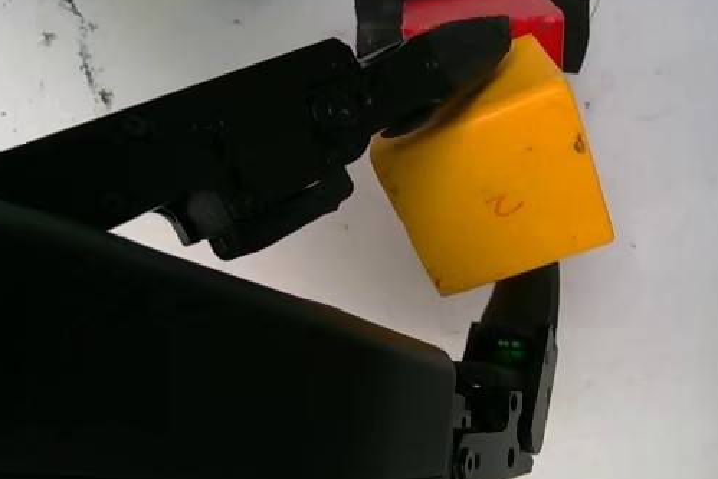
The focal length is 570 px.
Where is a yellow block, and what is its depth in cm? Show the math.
Position in the image: (495, 190)
Endpoints: (404, 224), (583, 130)
Size in the image = √((583 - 404)² + (224 - 130)²) = 202 px
Physical size ≈ 4.7 cm
Distance from the camera = focal length × physical size / size in the image = 570 × 4.7 / 202 = 13.3 cm
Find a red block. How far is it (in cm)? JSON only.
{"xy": [533, 15], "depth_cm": 16.4}
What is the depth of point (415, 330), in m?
0.289
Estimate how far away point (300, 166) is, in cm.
9.2
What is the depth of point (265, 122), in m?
0.087
